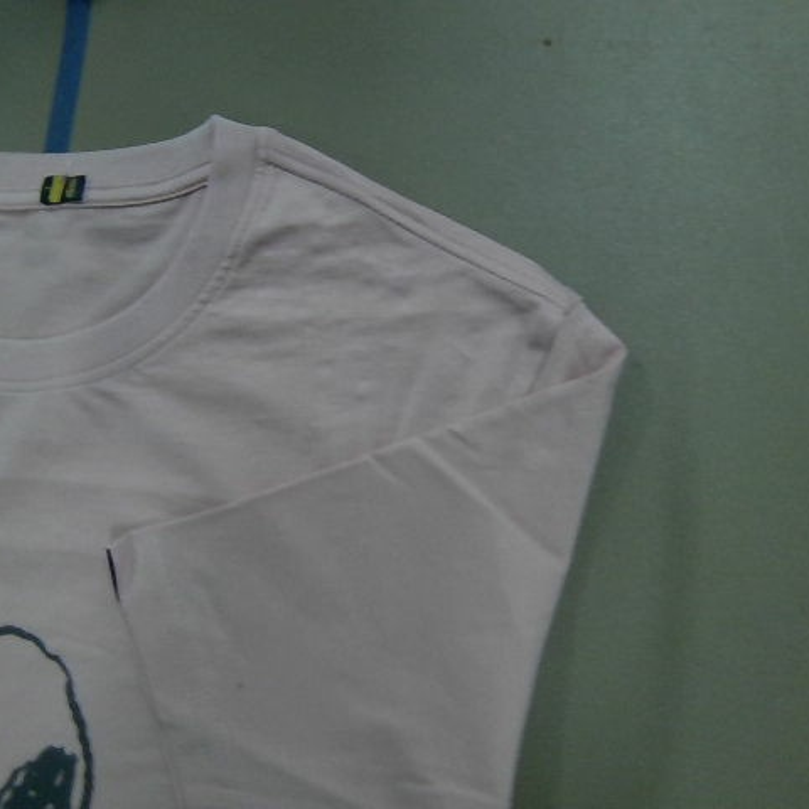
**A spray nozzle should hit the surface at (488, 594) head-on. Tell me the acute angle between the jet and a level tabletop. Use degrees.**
88

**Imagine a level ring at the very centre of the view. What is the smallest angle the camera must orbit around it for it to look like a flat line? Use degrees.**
81

